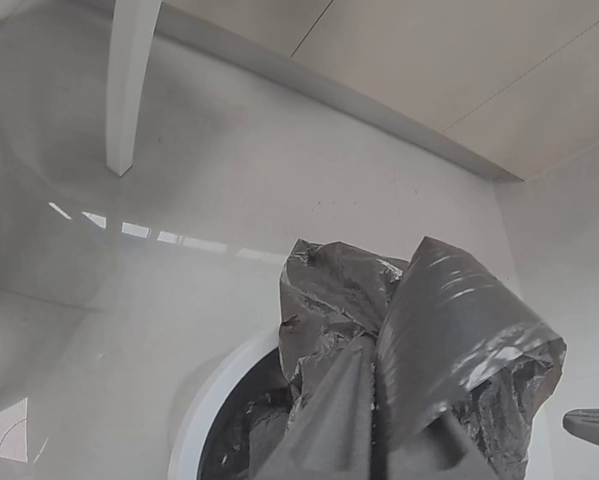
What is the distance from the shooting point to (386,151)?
0.713 meters

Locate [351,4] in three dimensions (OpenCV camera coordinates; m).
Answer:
(0.062, -0.332, 0.385)

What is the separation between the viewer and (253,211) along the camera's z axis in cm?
50.9

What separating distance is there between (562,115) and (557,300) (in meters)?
0.494

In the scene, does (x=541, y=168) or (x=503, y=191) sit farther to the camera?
(x=503, y=191)

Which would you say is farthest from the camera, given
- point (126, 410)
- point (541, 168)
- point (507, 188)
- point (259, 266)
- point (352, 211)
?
point (507, 188)

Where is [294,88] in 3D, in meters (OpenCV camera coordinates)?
(-0.018, -0.305, 0.626)

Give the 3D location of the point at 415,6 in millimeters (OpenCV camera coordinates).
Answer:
(156, -335, 373)

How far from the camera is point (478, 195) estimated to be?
34.05 inches

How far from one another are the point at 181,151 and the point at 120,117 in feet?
0.549

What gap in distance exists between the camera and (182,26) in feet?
1.609

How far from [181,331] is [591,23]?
78.4 cm

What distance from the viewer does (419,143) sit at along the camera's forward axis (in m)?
0.773

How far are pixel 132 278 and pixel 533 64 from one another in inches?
28.40

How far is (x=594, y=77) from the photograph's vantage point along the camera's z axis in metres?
0.426

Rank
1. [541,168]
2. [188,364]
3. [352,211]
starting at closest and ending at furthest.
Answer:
[188,364] < [352,211] < [541,168]

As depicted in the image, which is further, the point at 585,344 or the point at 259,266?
the point at 585,344

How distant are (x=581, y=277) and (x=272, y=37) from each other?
90.6cm

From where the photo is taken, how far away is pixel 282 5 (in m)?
0.397

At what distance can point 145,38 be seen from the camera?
0.227m

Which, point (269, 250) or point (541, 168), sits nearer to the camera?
point (269, 250)

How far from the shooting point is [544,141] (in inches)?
25.23

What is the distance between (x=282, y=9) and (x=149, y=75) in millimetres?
245
